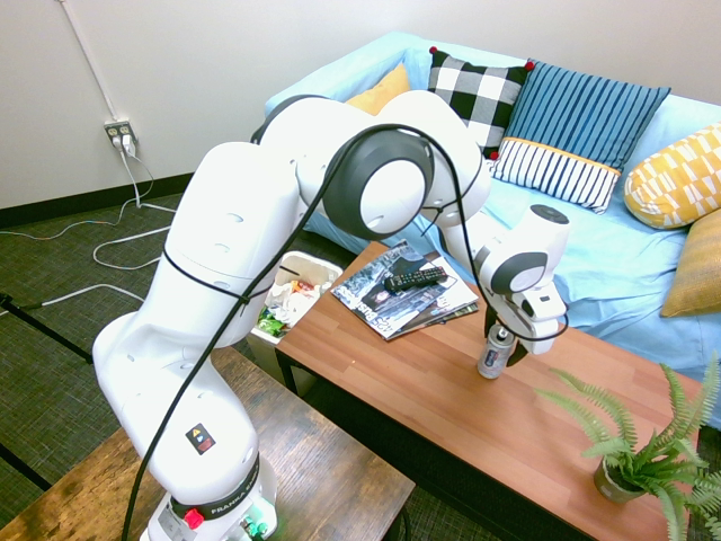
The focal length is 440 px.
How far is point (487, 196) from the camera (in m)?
0.55
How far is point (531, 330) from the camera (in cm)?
80.5
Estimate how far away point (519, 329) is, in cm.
83.8
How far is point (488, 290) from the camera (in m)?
0.93
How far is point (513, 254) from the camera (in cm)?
69.2
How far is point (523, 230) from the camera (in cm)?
71.4
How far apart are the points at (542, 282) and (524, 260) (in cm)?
11.3
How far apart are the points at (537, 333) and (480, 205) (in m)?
0.34
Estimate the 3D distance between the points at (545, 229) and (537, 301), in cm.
14.0
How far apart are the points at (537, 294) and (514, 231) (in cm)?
14.1
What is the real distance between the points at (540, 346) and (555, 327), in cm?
4.5
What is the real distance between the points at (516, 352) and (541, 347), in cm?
7.9
